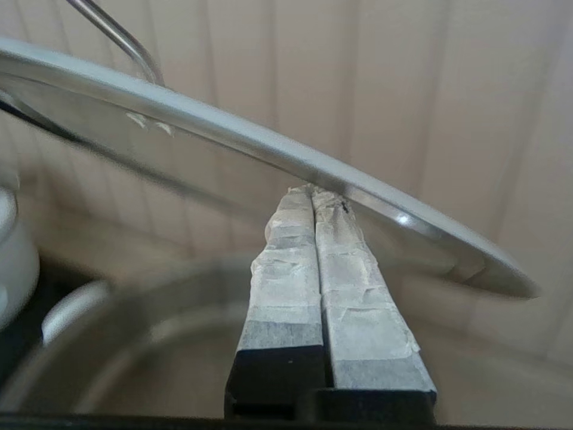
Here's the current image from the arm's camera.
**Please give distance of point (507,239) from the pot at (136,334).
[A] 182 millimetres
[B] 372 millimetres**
[B] 372 millimetres

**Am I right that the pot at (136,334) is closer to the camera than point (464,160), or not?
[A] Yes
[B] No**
[B] No

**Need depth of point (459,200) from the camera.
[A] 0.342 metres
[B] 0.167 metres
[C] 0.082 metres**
[A] 0.342 metres

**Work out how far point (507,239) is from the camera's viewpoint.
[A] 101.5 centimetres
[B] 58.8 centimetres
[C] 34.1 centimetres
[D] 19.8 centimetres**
[C] 34.1 centimetres

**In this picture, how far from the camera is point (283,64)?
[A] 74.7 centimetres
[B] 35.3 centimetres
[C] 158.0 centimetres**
[B] 35.3 centimetres

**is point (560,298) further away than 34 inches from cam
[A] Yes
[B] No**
[B] No

